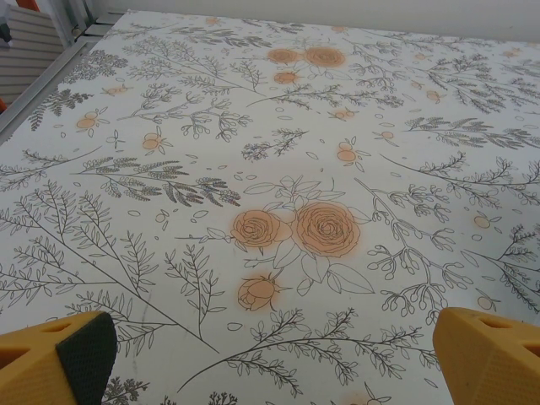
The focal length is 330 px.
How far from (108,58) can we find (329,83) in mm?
208

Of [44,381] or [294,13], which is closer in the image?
[44,381]

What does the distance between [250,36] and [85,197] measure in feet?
0.791

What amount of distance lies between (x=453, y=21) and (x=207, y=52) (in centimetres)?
31.3

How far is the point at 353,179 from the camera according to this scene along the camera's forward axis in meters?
0.223

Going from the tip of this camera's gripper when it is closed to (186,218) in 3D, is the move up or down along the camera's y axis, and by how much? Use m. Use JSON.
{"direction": "up", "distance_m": 0.026}

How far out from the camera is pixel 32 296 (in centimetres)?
16.6

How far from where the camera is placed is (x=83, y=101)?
0.268m

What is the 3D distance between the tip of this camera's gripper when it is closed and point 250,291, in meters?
0.079

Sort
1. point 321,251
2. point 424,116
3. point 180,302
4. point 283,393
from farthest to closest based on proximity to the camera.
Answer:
point 424,116, point 321,251, point 180,302, point 283,393

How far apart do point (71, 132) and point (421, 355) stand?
266 mm

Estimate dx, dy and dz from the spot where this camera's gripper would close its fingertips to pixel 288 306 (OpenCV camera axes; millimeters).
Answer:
(9, 17, 73)

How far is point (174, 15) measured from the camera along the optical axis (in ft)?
1.226

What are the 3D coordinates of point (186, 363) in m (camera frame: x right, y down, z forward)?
(-0.036, 0.072, 0.149)

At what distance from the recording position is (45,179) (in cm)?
21.5

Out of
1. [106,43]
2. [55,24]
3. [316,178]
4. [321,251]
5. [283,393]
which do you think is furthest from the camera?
[55,24]

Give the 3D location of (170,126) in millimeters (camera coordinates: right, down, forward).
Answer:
(-72, -57, 251)

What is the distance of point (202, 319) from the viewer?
162 mm

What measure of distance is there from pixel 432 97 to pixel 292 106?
0.124 m

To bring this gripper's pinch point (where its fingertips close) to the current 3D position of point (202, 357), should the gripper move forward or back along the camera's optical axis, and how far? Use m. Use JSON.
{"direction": "forward", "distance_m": 0.057}

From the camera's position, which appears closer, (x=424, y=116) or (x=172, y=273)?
(x=172, y=273)

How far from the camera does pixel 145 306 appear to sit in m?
0.165

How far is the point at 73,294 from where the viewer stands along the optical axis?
16.7cm

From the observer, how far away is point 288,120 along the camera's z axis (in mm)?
260

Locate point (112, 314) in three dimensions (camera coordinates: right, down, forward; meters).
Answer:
(-0.075, 0.055, 0.162)

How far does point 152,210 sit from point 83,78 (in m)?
0.171

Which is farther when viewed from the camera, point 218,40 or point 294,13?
point 294,13
